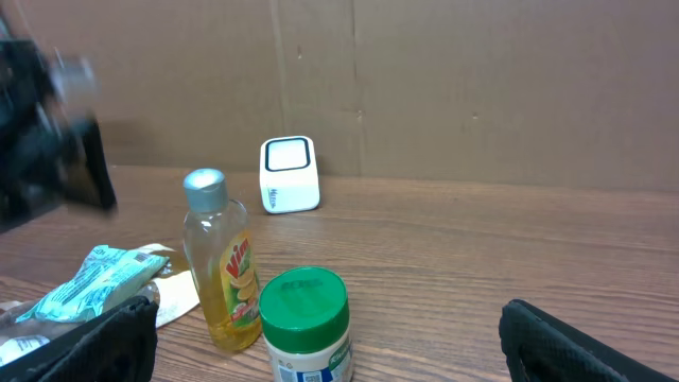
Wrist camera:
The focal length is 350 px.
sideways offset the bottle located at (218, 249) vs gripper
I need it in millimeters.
Roughly 95 mm left for the bottle located at (218, 249).
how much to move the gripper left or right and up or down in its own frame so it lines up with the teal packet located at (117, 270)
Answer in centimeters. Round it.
In gripper coordinates, pointing the fingers straight at the teal packet located at (117, 270) calls for a shift of 23 cm left and 15 cm down.
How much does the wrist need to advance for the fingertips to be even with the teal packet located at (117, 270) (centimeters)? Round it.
The teal packet located at (117, 270) is 21 cm ahead.
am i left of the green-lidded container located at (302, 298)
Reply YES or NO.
NO.
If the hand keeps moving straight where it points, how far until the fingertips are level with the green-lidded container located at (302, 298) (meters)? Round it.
Something like 0.12 m.
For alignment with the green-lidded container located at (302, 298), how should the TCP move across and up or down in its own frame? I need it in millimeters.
The alignment correction needed for the green-lidded container located at (302, 298) in the gripper frame is 25 mm left and 105 mm down.
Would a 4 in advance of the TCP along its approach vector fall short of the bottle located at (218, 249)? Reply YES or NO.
YES.
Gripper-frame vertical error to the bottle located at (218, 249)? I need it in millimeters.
For the arm to point straight at the bottle located at (218, 249), its up/down shift in the gripper's frame is 86 mm down.
